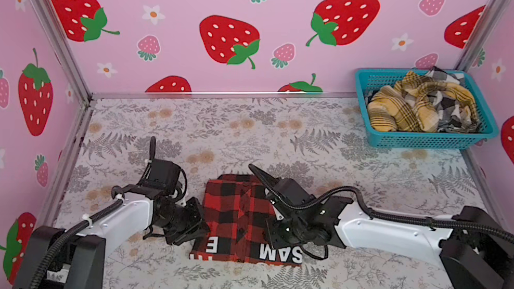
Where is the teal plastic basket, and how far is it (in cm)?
(402, 109), 105.8 cm
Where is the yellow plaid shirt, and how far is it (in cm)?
(407, 106), 105.9 cm
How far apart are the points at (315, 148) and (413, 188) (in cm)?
28.4
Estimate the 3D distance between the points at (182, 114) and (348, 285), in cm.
67.7
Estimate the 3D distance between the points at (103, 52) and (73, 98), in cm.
19.8
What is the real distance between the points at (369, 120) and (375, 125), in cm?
2.2
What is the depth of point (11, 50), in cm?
78.0
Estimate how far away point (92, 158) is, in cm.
108.5
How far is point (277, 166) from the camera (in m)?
1.063
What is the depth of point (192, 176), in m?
1.041
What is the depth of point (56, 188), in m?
1.072
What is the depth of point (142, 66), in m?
1.181
